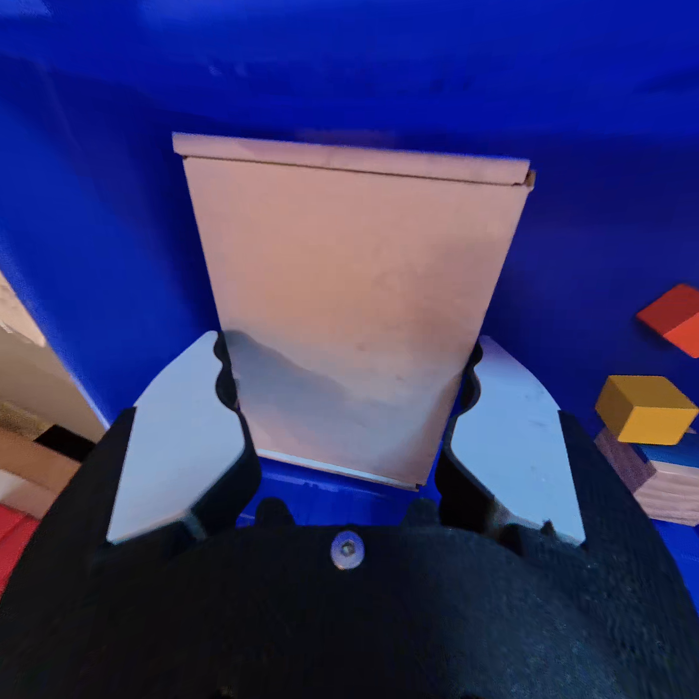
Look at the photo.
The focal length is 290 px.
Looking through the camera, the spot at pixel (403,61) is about 61 mm away.
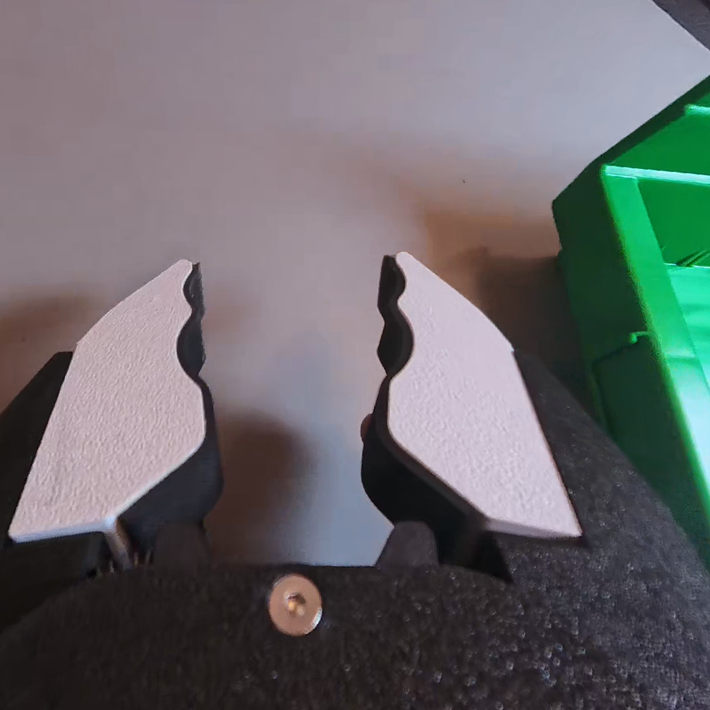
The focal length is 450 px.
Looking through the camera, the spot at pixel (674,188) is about 169 mm away.
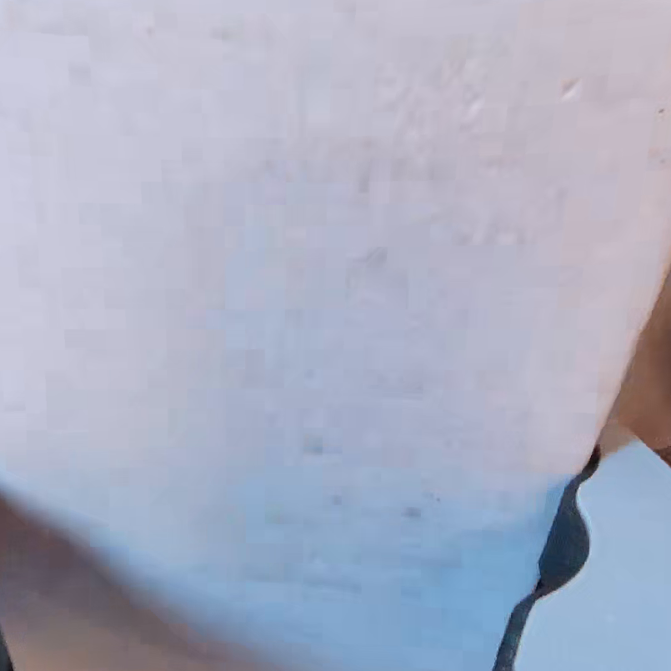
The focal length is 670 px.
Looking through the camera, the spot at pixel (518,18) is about 79 mm away.
